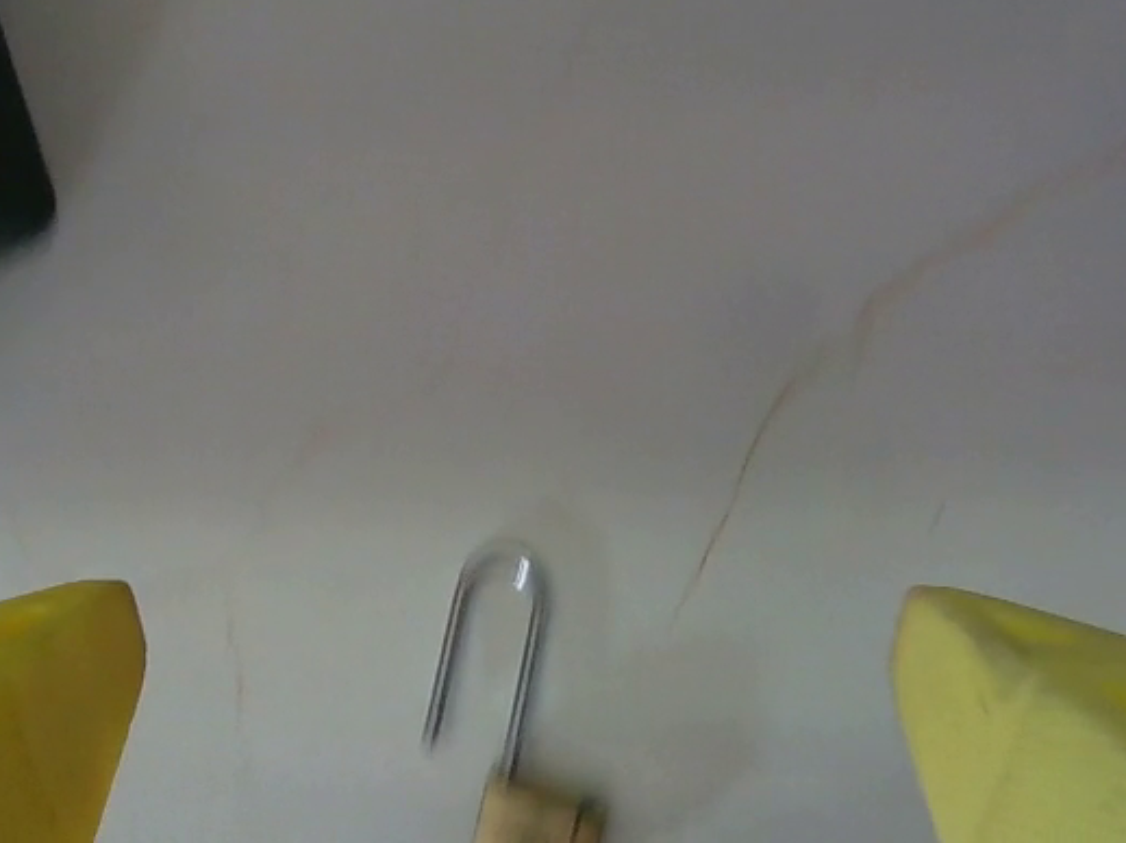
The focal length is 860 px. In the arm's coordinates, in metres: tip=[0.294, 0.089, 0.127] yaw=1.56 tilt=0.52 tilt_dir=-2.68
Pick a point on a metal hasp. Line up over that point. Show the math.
Metal hasp: at (503, 555)
Going straight down, the gripper lands at: (640, 459)
Offset right in the picture ≈ -0.034 m
Offset up in the picture ≈ -0.026 m
Picture right, in the arm's axes = (cos(yaw), sin(yaw)) = (cos(1.56), sin(1.56)) = (0.011, 1.000)
Picture up, in the arm's axes = (-sin(yaw), cos(yaw)) = (-1.000, 0.011)
Move = offset right * picture right + offset up * picture up = -0.034 * (0.011, 1.000) + (-0.026) * (-1.000, 0.011) = (0.026, -0.034) m
Target = tip + move = (0.294, 0.089) + (0.026, -0.034) = (0.320, 0.055) m
Distance to move = sqrt(0.026^2 + (-0.034)^2) = 0.043 m
Lined up before moving (within 0.02 m)? 0.043 >= 0.02, so no
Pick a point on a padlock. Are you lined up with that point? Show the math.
Padlock: at (522, 811)
Going straight down, the gripper lands at: (640, 459)
Offset right in the picture ≈ -0.027 m
Offset up in the picture ≈ -0.088 m
Picture right, in the arm's axes = (cos(yaw), sin(yaw)) = (cos(1.56), sin(1.56)) = (0.011, 1.000)
Picture up, in the arm's axes = (-sin(yaw), cos(yaw)) = (-1.000, 0.011)
Move = offset right * picture right + offset up * picture up = -0.027 * (0.011, 1.000) + (-0.088) * (-1.000, 0.011) = (0.088, -0.028) m
Target = tip + move = (0.294, 0.089) + (0.088, -0.028) = (0.382, 0.061) m
Distance to move = sqrt(0.088^2 + (-0.028)^2) = 0.092 m
Lined up (within 0.02 m)? 0.092 >= 0.02, so no
